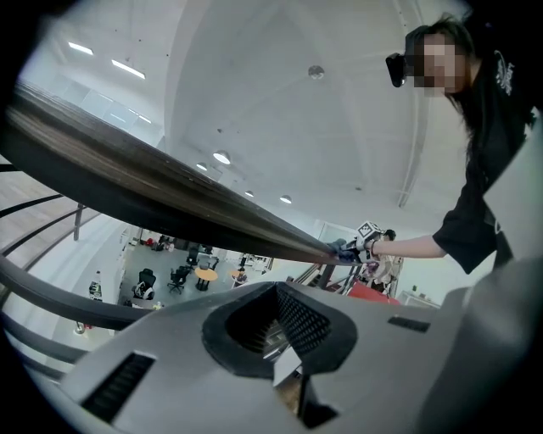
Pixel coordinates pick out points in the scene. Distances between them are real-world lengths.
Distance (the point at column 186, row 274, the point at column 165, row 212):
5.33 m
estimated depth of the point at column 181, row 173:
0.12 m
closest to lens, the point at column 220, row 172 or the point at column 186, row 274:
The point at column 186, row 274
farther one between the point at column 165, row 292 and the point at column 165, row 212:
The point at column 165, row 292
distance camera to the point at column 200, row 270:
4.94 m
